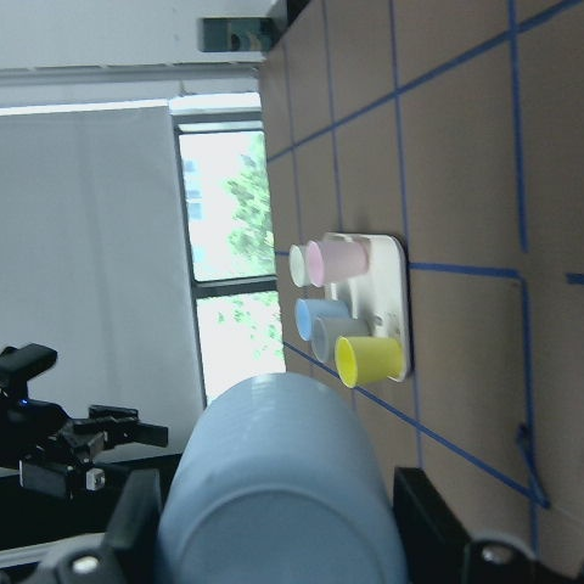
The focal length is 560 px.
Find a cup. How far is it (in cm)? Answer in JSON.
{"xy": [368, 359], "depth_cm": 82.3}
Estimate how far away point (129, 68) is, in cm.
156.2
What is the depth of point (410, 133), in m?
0.779
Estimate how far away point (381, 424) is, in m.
0.997
